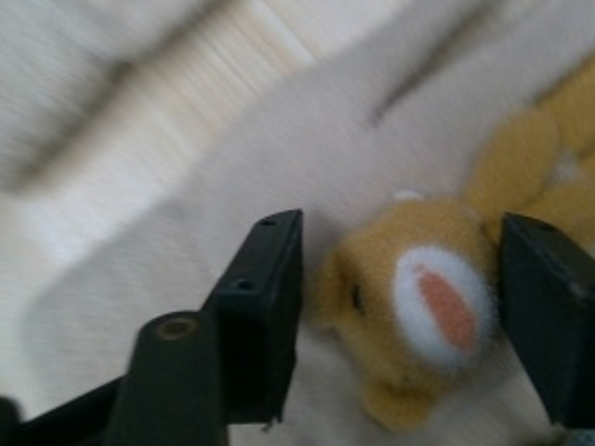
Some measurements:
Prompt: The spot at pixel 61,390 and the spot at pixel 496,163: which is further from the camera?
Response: spot at pixel 61,390

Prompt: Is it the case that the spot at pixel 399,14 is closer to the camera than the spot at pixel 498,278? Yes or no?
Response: No.

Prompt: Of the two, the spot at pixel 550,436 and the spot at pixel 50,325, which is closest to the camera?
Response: spot at pixel 550,436

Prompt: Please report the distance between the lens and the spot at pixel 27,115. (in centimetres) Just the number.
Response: 13

